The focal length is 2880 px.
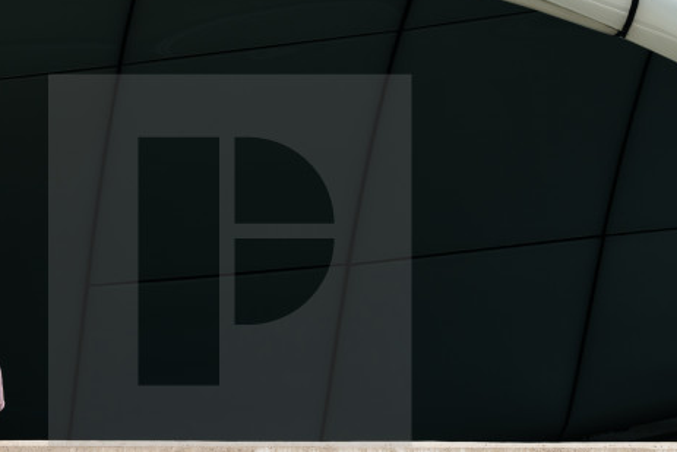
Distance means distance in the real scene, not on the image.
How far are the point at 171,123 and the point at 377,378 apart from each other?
11.4 ft

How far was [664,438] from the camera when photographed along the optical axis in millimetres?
28055

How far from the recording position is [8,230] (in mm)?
22871

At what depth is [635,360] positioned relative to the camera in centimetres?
2569

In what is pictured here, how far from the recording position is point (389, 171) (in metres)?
23.5

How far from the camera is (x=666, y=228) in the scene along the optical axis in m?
24.8

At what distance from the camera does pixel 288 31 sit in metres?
22.0

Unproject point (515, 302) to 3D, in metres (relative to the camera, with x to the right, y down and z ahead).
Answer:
(1.52, 0.65, 24.82)

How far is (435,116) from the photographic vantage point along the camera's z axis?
23313mm

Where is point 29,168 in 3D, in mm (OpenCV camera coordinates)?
(-2409, -446, 22411)

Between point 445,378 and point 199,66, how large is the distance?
4.40 metres

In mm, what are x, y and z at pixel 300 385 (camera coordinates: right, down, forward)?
(-319, 1338, 24158)

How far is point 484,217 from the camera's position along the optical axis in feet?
78.8

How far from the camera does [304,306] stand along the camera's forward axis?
23.8 m

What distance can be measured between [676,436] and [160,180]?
27.1 ft

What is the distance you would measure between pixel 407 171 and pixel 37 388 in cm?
355

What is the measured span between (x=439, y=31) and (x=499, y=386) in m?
4.23

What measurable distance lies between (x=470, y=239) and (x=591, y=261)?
129cm
